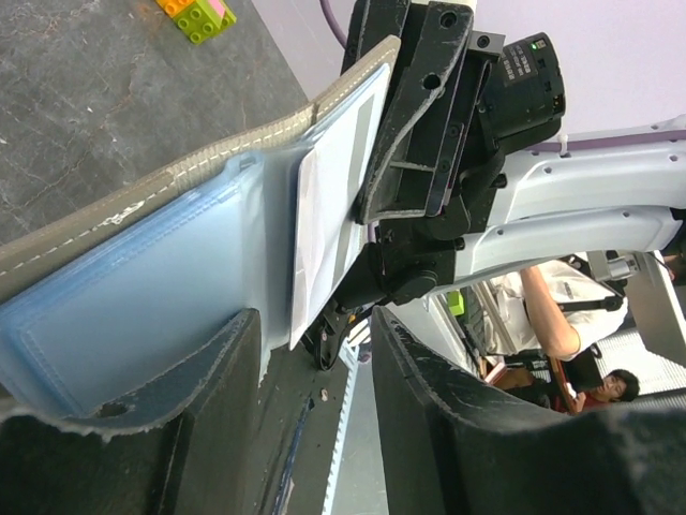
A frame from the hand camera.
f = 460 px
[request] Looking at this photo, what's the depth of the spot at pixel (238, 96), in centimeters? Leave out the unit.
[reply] 48.8
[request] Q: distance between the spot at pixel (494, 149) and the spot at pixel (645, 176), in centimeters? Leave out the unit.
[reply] 13.3
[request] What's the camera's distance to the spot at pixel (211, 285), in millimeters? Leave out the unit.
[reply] 121
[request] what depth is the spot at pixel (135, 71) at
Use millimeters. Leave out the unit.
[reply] 354
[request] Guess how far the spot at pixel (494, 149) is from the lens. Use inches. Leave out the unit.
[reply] 13.2
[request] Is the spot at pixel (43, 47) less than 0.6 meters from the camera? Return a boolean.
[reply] true
